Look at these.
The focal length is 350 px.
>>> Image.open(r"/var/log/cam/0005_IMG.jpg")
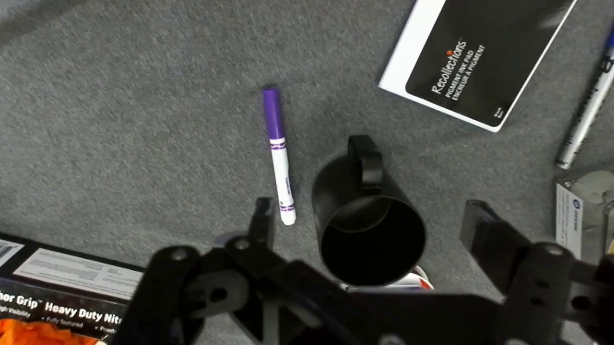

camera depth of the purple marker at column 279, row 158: 13.4 in
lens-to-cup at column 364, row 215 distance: 13.5 in
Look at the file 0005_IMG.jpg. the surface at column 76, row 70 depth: 12.3 in
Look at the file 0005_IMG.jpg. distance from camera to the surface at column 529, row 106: 13.4 in
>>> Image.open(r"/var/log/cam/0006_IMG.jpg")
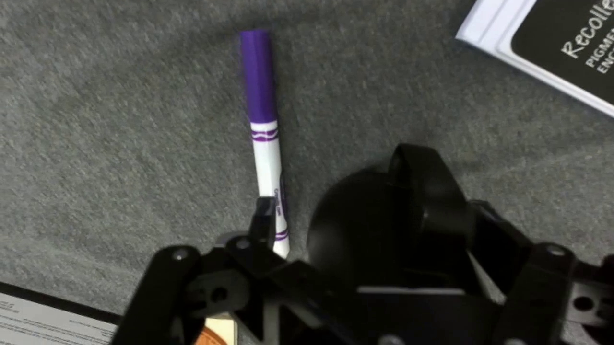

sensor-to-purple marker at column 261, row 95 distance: 7.2 in
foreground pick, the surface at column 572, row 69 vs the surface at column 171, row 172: the surface at column 572, row 69
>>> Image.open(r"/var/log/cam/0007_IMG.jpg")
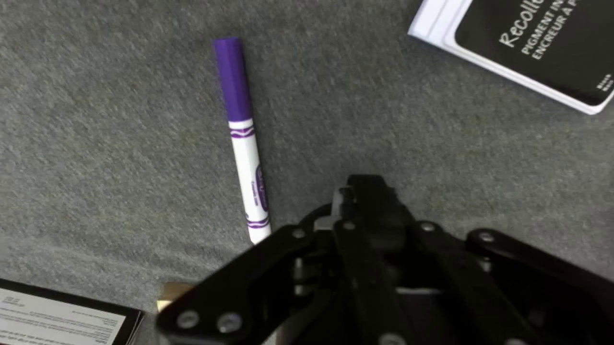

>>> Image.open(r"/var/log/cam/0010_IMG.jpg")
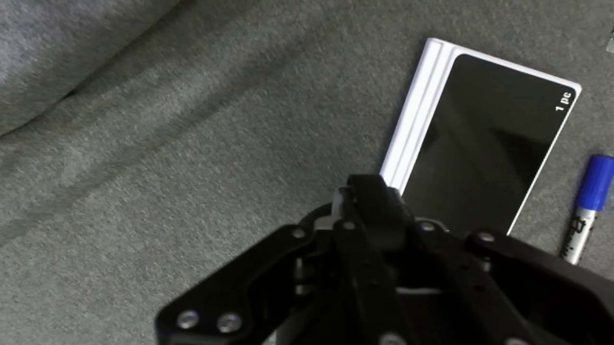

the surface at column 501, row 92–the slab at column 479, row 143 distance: 1.6 in
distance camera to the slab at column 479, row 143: 10.7 in
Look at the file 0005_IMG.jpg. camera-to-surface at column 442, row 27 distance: 11.6 in
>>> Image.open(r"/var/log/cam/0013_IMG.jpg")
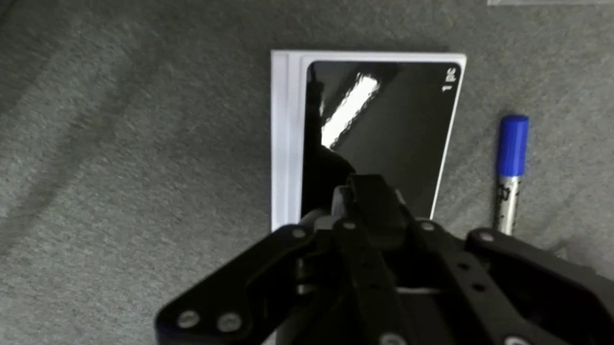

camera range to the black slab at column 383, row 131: 9.2 in
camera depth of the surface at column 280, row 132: 8.8 in
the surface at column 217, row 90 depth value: 8.5 in
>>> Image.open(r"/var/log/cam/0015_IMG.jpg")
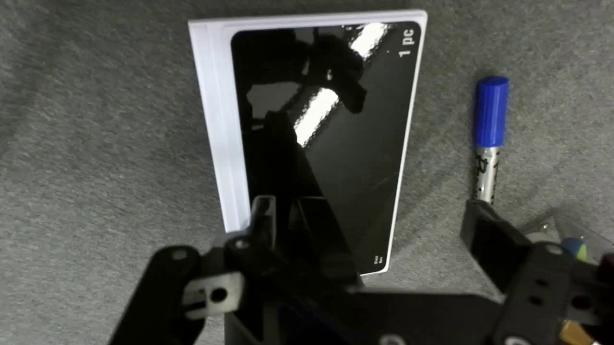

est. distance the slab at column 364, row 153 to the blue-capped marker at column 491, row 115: 3.5 in
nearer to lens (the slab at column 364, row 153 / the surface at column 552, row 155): the slab at column 364, row 153
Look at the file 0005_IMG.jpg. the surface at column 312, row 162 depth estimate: 14.0 in
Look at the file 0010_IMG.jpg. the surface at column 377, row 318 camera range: 2.9 in
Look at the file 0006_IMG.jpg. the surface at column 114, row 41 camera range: 7.3 in
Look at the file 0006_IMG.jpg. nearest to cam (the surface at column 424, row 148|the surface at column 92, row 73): the surface at column 424, row 148
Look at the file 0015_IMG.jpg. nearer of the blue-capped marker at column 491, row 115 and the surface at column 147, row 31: the surface at column 147, row 31
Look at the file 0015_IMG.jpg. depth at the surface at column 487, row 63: 9.0 in
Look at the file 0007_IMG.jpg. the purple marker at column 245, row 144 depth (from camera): 8.5 in
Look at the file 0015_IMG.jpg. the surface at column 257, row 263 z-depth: 4.1 in
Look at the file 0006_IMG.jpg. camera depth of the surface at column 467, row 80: 7.4 in
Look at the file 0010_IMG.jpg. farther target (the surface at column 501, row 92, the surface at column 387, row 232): the surface at column 501, row 92
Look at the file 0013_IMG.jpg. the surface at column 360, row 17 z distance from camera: 8.6 in
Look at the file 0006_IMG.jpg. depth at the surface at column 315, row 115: 7.9 in
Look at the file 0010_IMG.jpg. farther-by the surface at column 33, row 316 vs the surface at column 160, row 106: 1.9 in
